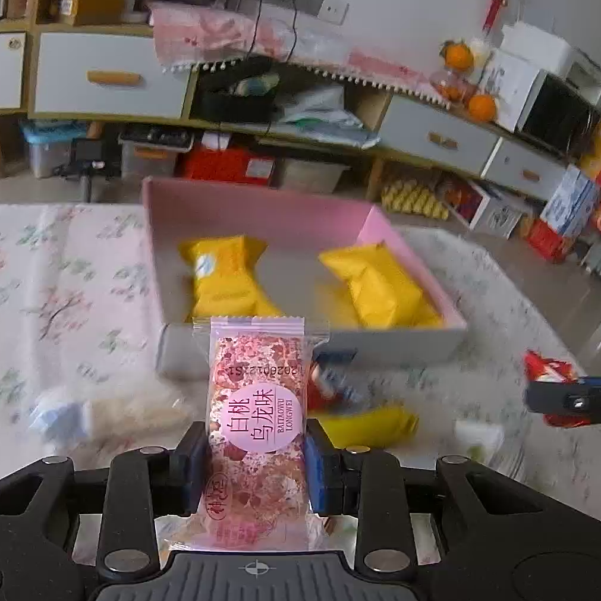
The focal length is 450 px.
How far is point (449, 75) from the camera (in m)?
1.223
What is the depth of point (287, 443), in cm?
12.9
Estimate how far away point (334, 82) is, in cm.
108.1
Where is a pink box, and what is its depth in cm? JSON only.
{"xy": [298, 226], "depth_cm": 45.1}
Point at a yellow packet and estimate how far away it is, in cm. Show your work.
Location: (387, 298)
Endpoints: (354, 306), (406, 273)
Size in pixels = √((406 − 354)² + (306 − 273)²) = 62 px
Actual size ≈ 5.3 cm
Distance from the camera = focal length × actual size / size in pixels = 450 × 5.3 / 62 = 38.5 cm
